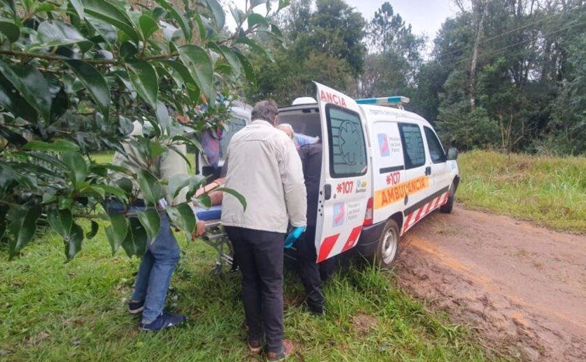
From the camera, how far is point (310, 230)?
8.31 feet

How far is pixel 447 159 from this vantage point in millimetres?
5045

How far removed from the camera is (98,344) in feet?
7.82

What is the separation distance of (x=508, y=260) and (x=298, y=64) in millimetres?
16959

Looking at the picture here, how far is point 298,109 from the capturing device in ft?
10.6

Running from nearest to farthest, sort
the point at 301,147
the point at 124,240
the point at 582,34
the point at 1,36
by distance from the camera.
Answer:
the point at 1,36
the point at 124,240
the point at 301,147
the point at 582,34

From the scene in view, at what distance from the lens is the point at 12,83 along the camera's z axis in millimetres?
727

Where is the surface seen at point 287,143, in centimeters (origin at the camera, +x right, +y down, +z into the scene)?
(-3, -25, 216)

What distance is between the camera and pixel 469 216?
562 cm

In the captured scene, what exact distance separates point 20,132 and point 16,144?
175 millimetres

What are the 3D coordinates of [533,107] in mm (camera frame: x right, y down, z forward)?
(12426, -3803, 16074)

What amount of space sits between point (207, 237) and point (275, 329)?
97cm

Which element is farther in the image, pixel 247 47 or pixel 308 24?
pixel 308 24

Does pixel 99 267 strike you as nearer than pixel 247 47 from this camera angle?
No

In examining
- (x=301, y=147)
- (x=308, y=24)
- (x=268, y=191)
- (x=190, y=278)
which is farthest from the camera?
(x=308, y=24)

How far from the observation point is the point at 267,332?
2.23 meters

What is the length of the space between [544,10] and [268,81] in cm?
1478

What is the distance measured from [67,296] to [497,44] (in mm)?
20470

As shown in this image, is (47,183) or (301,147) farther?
(301,147)

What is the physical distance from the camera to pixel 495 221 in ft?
17.6

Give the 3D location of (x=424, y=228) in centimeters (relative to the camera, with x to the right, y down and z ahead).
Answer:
(207, 74, 497)

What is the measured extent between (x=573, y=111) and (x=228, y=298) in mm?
16827

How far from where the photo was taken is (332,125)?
2.62m
